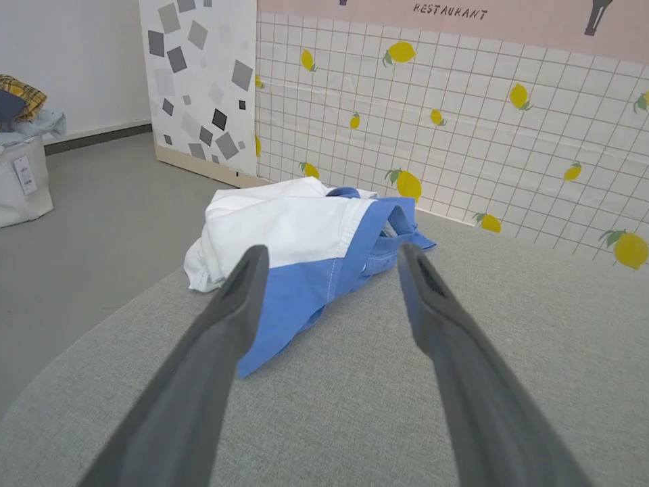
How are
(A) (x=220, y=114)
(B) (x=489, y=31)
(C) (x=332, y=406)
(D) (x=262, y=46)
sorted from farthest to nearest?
1. (A) (x=220, y=114)
2. (D) (x=262, y=46)
3. (B) (x=489, y=31)
4. (C) (x=332, y=406)

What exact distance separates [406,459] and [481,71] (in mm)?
891

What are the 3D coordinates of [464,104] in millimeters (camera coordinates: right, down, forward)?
(367, -367, 862)

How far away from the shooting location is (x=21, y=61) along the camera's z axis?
4.022ft

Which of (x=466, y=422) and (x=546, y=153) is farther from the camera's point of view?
(x=546, y=153)

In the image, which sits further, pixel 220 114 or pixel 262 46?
pixel 220 114

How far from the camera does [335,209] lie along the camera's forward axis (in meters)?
0.279

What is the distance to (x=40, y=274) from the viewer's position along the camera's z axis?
0.832 meters

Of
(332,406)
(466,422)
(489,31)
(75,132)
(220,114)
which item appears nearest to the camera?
(466,422)

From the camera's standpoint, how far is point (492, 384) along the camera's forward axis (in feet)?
0.239

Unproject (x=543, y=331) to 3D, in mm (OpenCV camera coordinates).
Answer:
(206, 82, 313)

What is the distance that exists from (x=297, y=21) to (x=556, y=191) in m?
0.865

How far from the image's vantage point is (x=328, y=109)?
1032 millimetres

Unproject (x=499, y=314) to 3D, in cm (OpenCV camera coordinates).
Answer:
(17.2, 6.9, 32.9)

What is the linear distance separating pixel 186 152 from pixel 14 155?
60.9cm

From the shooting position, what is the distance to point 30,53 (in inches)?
48.75

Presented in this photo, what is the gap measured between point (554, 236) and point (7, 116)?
1.526 meters

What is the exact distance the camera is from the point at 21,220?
96.8 centimetres

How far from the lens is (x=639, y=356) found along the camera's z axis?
29.3 centimetres

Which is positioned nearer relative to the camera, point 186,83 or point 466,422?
point 466,422

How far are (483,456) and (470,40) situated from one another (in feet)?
3.155

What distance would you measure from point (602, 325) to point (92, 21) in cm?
198.6

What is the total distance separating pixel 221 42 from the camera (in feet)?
3.547
